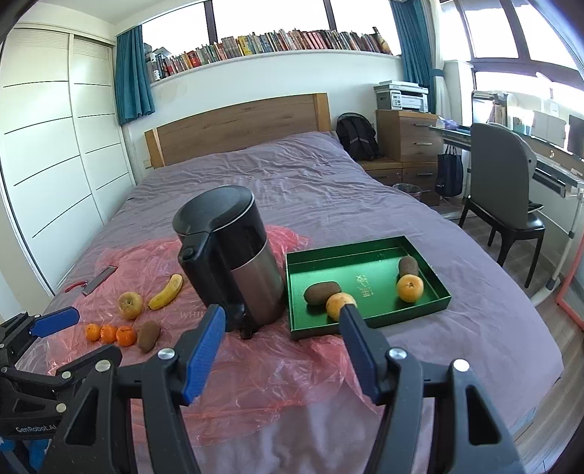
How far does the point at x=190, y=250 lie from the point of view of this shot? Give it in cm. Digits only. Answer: 24.1
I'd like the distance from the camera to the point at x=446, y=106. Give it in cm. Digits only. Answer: 149.4
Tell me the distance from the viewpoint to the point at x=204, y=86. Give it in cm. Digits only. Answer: 151.3
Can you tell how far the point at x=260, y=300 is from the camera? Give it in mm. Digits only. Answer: 377
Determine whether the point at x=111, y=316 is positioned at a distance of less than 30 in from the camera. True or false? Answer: true
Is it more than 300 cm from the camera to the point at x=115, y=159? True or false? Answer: false
